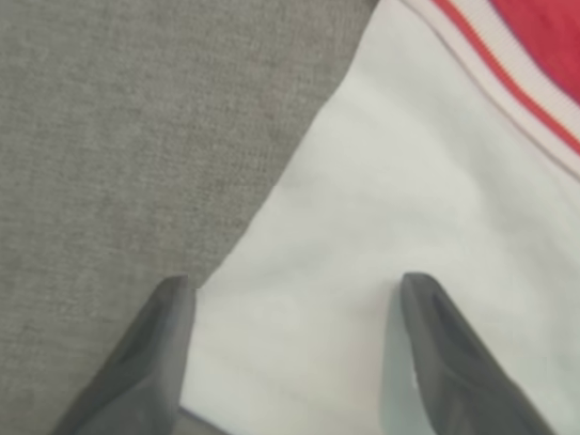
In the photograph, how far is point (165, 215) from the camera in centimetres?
11.0

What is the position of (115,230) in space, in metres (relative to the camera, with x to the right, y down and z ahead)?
(-0.035, 0.003, 0.107)

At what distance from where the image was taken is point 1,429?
0.090 meters

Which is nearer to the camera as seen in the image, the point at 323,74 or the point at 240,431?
the point at 240,431

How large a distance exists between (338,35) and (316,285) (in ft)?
0.225

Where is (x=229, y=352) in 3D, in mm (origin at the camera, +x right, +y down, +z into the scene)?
(-11, 26, 98)

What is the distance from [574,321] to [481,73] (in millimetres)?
62

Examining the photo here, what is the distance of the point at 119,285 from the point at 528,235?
8.5 centimetres

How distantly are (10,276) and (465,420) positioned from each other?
86mm

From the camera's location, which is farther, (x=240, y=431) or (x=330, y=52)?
(x=330, y=52)

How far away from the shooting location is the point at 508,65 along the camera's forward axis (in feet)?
0.422

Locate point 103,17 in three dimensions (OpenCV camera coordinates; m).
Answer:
(-0.045, -0.048, 0.131)

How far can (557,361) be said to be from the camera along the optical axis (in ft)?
0.332

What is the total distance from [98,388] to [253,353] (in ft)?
0.104

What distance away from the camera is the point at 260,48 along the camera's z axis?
5.20 inches

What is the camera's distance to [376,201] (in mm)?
113

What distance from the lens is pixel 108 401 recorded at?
72 millimetres

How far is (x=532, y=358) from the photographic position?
0.334 feet

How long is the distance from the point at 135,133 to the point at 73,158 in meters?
0.014

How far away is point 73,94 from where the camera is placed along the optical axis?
12.0 centimetres
